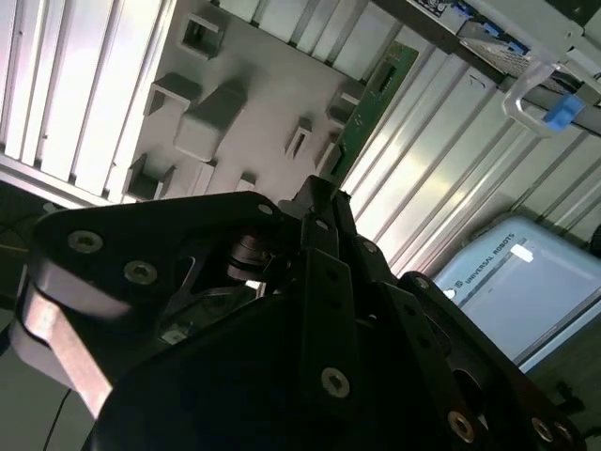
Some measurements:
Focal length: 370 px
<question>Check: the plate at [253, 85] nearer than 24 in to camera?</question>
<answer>Yes.</answer>
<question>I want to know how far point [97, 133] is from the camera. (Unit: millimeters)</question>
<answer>407 mm.</answer>
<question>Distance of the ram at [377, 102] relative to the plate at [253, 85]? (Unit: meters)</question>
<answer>0.245 m.</answer>
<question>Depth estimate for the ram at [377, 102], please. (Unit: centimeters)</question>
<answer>15.6 cm.</answer>
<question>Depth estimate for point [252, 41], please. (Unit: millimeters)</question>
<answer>350 mm.</answer>
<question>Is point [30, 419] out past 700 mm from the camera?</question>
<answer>Yes.</answer>
